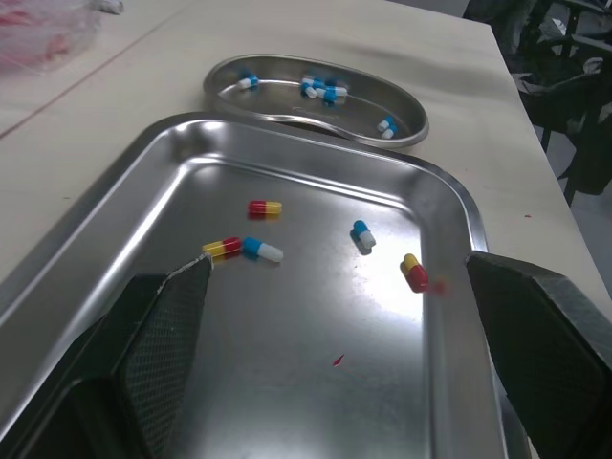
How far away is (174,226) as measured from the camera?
8.33 inches

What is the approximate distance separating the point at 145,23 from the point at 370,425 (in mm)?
442

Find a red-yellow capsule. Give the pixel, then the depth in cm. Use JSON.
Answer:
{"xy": [266, 207], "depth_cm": 22.7}

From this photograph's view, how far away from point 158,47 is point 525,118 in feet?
1.232

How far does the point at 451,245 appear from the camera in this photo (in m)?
0.213

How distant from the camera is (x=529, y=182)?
29.8 cm

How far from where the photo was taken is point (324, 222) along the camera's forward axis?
231mm

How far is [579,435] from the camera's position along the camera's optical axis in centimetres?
6.1

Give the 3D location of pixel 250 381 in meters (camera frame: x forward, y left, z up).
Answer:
(0.158, 0.024, -0.063)

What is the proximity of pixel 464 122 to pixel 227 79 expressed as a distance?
0.719 ft

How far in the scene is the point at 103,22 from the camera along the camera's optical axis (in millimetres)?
387

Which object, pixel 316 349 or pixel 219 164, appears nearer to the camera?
pixel 316 349

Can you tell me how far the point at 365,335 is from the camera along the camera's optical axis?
181mm

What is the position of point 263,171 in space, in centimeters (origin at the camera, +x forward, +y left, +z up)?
(25.6, 3.0, 4.0)

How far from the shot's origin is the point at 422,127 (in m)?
0.289

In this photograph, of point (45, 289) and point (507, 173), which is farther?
point (507, 173)

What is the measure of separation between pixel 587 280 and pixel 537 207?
66mm

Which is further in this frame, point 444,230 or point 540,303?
point 444,230
